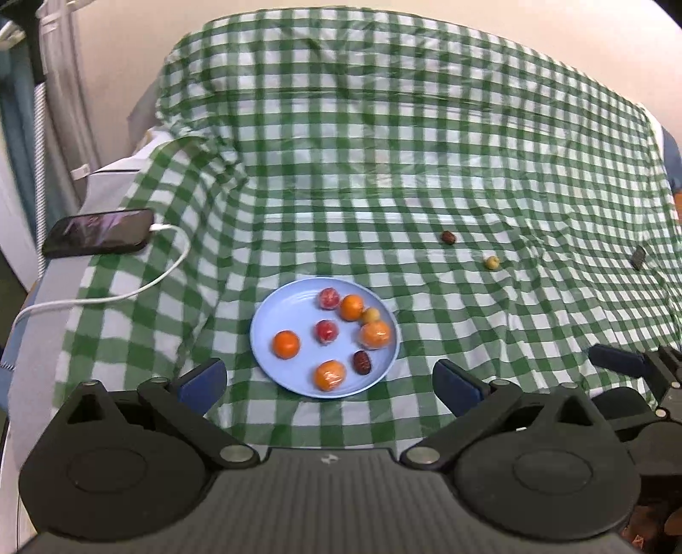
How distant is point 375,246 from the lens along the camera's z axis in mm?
594

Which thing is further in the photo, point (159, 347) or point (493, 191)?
point (493, 191)

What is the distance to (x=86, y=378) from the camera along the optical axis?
0.210 meters

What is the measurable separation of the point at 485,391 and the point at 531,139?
884 millimetres

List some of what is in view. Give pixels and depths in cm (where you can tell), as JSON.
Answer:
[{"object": "blue plate", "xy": [264, 341], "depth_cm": 42.0}, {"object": "white cable", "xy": [141, 290]}, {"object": "dark red date-like fruit", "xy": [362, 362], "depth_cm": 40.4}, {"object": "green-and-white checked cloth", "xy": [384, 171], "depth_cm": 69.7}, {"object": "dark phone", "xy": [100, 232], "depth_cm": 31.7}, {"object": "small yellow fruit", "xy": [371, 315], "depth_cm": 45.0}]

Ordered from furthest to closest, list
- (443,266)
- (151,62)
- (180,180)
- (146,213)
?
(151,62)
(443,266)
(180,180)
(146,213)

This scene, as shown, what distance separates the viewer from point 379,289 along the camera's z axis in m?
0.522

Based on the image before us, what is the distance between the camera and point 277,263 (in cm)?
54.8

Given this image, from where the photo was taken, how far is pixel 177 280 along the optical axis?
1.231 ft

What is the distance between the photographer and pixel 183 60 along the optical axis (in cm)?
52.5

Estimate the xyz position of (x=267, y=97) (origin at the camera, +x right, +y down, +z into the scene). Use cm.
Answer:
(-13.7, -40.4, 58.8)

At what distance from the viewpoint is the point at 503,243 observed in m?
0.619

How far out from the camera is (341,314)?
462mm

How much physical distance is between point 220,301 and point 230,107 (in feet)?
1.404

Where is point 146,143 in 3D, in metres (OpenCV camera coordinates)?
(-0.382, -0.292, 0.526)

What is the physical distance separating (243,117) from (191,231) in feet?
1.046

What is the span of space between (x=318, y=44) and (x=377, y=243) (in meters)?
0.461

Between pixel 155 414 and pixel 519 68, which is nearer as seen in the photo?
pixel 155 414
